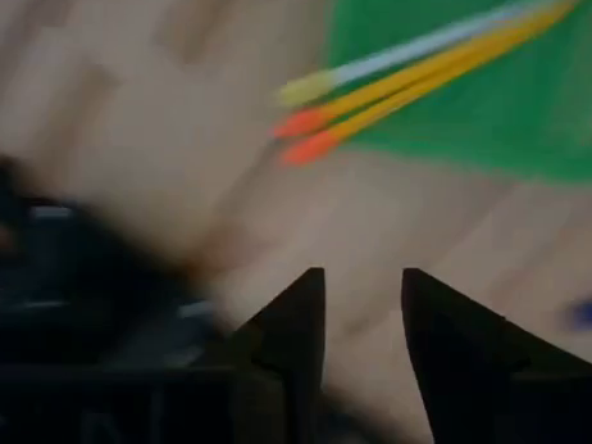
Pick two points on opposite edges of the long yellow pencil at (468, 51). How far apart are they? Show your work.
Real size ≈ 18.6 cm
Edge pixels: (275, 134), (575, 6)
Apparent size = √((575 - 275)² + (134 - 6)²) = 326 px
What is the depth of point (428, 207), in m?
0.275
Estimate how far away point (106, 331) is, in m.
0.230
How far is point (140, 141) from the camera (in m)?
0.259
